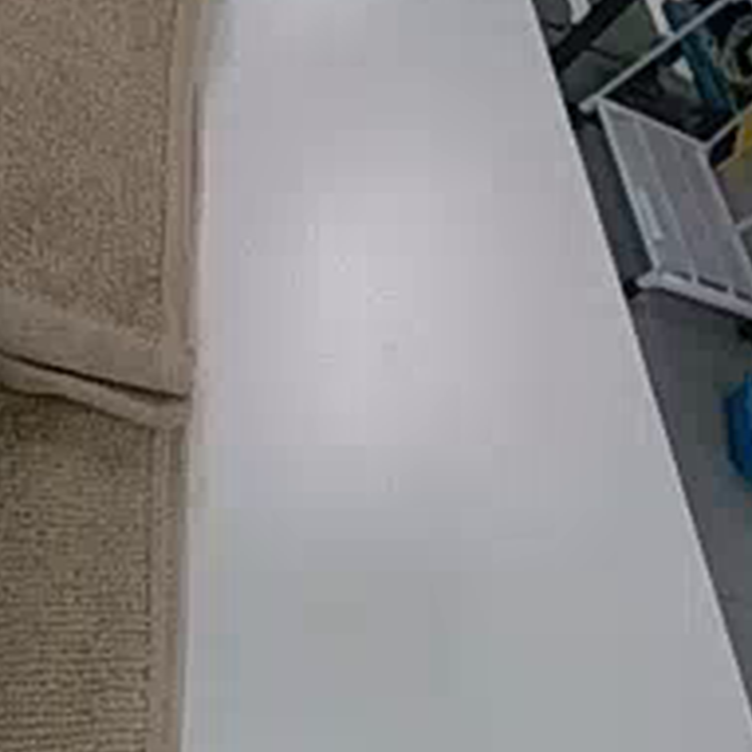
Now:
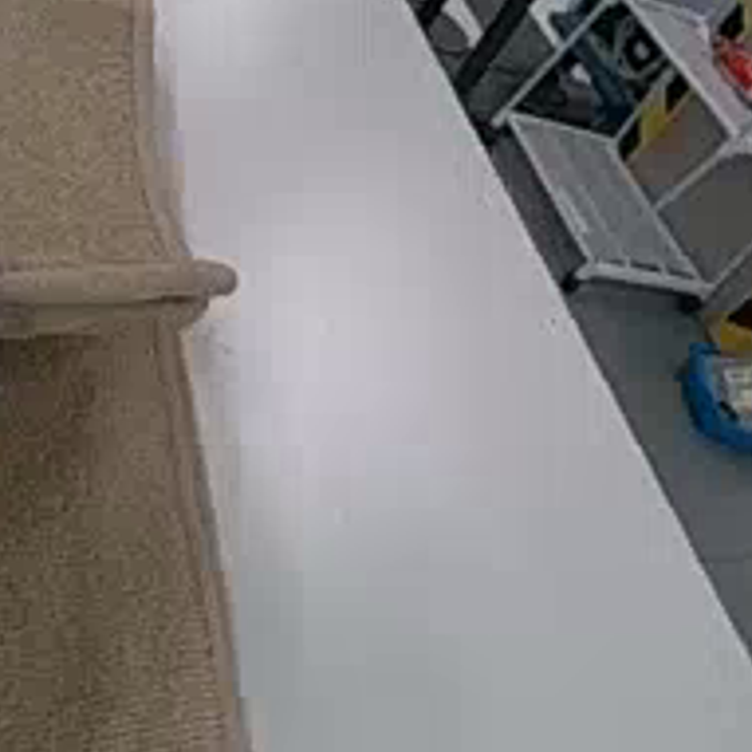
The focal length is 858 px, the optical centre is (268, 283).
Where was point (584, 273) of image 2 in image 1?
[646, 281]
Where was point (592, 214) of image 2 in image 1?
[669, 221]
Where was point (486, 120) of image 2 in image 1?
[576, 103]
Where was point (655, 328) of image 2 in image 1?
[710, 350]
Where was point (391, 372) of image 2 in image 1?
[429, 424]
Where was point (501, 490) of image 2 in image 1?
[534, 592]
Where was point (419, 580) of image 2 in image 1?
[416, 700]
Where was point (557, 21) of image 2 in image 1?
[670, 9]
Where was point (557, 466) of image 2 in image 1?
[604, 568]
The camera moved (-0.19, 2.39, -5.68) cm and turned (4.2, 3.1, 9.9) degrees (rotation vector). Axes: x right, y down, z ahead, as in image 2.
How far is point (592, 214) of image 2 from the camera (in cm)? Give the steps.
In image 1: (669, 221)
Lens distortion: small
With the camera's turn undone = (669, 221) rotated by (-4.2, -3.1, -9.9) degrees = (601, 222)
Shift in x = 601 - 592 = 9 px, too small to triangulate
Estimated depth ≈ 206.9 cm
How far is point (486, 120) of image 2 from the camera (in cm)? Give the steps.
In image 1: (576, 103)
Lens distortion: small
With the camera's turn undone = (576, 103) rotated by (-4.2, -3.1, -9.9) degrees = (492, 125)
Shift in x = 492 - 486 = 6 px, too small to triangulate
Estimated depth ≈ 228.9 cm
